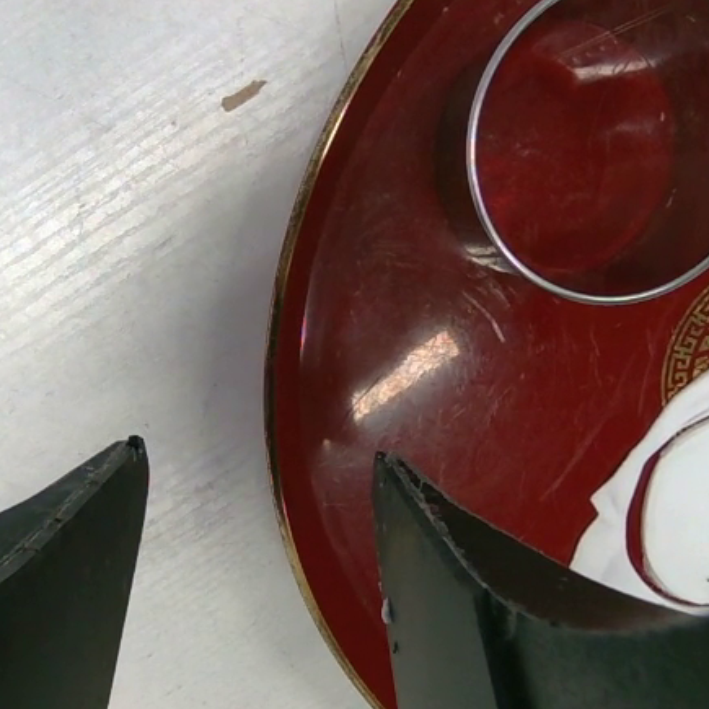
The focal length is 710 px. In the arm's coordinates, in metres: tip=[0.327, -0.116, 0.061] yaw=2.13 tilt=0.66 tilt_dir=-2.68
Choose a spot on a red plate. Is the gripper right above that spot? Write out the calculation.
Red plate: at (444, 365)
Where the gripper would land: (250, 400)
Offset right in the picture ≈ 0.054 m
Offset up in the picture ≈ 0.011 m
Picture right, in the arm's axes = (cos(yaw), sin(yaw)) = (cos(2.13), sin(2.13)) = (-0.531, 0.848)
Picture up, in the arm's axes = (-sin(yaw), cos(yaw)) = (-0.848, -0.531)
Move = offset right × picture right + offset up × picture up = 0.054 × (-0.531, 0.848) + 0.011 × (-0.848, -0.531) = (-0.038, 0.040) m
New position = tip + move = (0.327, -0.116) + (-0.038, 0.040) = (0.289, -0.076) m
Distance to move = √((-0.038)² + 0.040²) = 0.055 m
Lined up (within 0.02 m)? 0.055 ≥ 0.02, so no
